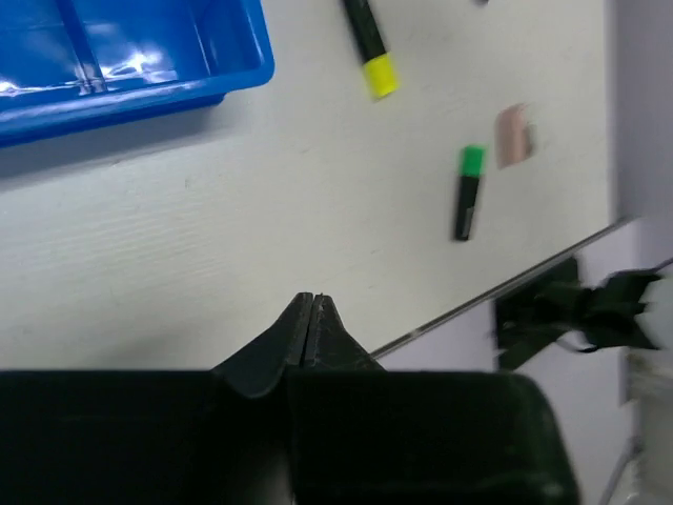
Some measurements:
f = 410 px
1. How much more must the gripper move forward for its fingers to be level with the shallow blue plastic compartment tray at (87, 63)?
Close to 17.1 cm.
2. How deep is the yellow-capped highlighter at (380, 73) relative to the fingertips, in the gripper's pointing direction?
27.3 cm.
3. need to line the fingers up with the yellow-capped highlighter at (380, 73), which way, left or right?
That's right.
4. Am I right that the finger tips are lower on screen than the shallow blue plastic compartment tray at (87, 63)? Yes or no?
Yes.
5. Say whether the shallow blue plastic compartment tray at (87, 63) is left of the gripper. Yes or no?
Yes.
